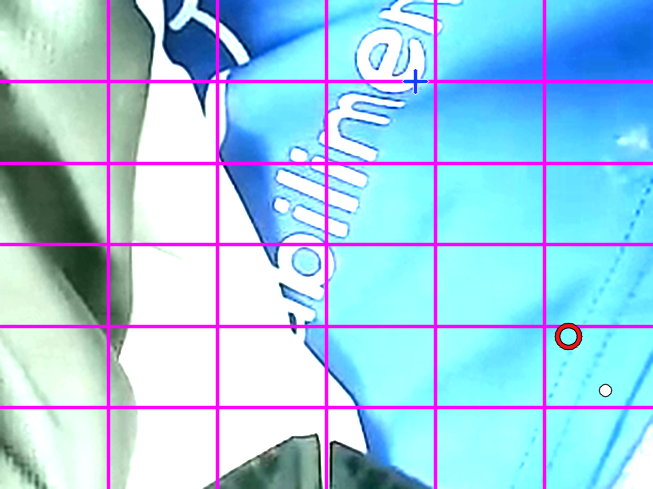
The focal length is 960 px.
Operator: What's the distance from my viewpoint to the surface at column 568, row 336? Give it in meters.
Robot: That's 0.208 m.
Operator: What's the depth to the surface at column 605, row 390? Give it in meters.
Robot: 0.208 m from the camera.
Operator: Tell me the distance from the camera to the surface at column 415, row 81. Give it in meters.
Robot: Looks like 0.195 m.
